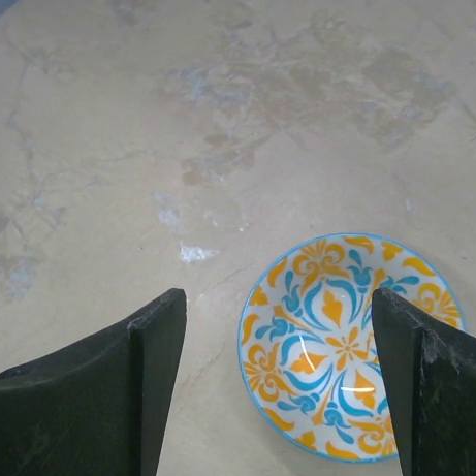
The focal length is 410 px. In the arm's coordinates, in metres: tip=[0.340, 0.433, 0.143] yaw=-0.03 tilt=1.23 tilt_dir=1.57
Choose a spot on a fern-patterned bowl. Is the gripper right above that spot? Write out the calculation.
Fern-patterned bowl: at (310, 369)
Spot straight below the gripper: (297, 338)
Gap right in the image ≈ 0.008 m
Gap up in the image ≈ -0.019 m
Image right, in the arm's axes = (cos(yaw), sin(yaw)) = (cos(-0.03), sin(-0.03)) = (1.000, -0.030)
Image up, in the arm's axes = (-sin(yaw), cos(yaw)) = (0.030, 1.000)
Move = gap right × image right + gap up × image up = 0.008 × (1.000, -0.030) + (-0.019) × (0.030, 1.000) = (0.007, -0.019) m
Target = tip + move = (0.340, 0.433) + (0.007, -0.019) = (0.347, 0.414) m
Length of the move = √(0.007² + (-0.019)²) = 0.02025 m
Lined up (within 0.02 m)? 0.02025 ≥ 0.02, so no
